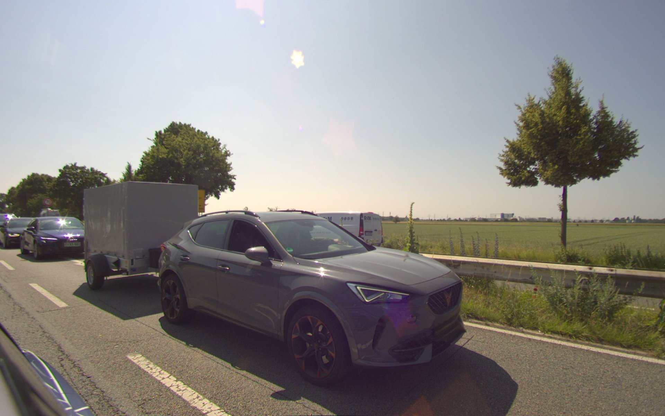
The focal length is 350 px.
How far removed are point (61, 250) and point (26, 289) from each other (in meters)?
5.76

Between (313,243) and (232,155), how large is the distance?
36.4m

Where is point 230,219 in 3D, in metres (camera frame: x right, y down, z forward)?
(-1.20, 0.15, 4.27)

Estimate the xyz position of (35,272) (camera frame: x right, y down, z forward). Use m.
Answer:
(-7.98, 1.74, 9.45)

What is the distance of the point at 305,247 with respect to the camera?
16.3ft

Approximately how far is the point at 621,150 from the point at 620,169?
188 cm

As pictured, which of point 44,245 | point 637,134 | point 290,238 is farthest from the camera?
point 637,134

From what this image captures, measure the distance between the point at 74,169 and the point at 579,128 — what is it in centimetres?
8039

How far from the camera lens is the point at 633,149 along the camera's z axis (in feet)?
50.2

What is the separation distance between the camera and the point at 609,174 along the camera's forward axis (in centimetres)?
1662

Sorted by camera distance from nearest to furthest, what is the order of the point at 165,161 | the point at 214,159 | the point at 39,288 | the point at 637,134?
the point at 39,288 → the point at 637,134 → the point at 165,161 → the point at 214,159

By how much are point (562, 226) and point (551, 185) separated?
255cm

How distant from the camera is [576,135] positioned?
53.0ft

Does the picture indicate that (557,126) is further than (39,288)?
Yes

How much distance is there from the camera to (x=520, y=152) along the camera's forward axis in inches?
703

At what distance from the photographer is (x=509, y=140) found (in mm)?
18197

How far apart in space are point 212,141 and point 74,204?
48222mm

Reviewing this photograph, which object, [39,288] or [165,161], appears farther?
[165,161]

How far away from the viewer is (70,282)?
797 cm

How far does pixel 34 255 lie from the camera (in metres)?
11.7

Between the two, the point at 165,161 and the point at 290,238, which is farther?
the point at 165,161

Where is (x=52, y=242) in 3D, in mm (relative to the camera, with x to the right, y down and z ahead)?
(-9402, 1171, 11798)

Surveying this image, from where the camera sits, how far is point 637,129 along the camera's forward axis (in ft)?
48.7
